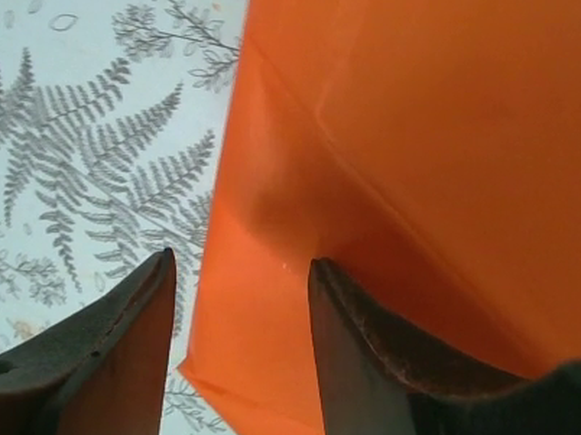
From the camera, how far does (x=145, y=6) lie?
0.565 feet

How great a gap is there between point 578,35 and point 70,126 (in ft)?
0.53

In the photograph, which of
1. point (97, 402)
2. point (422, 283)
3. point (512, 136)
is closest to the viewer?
point (97, 402)

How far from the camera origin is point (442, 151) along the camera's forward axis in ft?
0.47

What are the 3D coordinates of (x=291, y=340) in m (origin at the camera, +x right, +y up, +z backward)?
(0.000, -0.039, -0.181)

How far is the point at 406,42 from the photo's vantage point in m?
0.14

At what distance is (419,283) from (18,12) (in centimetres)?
16.5

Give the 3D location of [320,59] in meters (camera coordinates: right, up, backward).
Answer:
(0.008, 0.041, -0.149)

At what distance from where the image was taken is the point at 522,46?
13.0 centimetres

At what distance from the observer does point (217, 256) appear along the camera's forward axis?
0.610 ft

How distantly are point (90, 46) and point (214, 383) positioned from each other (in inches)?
4.96

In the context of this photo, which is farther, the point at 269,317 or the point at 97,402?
the point at 269,317

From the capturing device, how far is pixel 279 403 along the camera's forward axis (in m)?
0.19

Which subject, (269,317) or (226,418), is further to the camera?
(226,418)

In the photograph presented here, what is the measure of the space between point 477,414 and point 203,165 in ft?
0.48

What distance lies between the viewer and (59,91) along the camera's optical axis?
19.8cm

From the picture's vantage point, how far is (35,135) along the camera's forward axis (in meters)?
0.21

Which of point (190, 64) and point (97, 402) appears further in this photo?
point (190, 64)

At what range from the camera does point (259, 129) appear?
6.43 inches

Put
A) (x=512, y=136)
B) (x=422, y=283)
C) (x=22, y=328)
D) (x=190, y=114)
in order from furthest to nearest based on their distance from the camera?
1. (x=22, y=328)
2. (x=190, y=114)
3. (x=422, y=283)
4. (x=512, y=136)

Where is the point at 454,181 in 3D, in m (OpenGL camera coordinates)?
(0.041, 0.009, -0.145)

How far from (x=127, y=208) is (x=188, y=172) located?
0.03m

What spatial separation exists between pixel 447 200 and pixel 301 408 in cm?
8.6
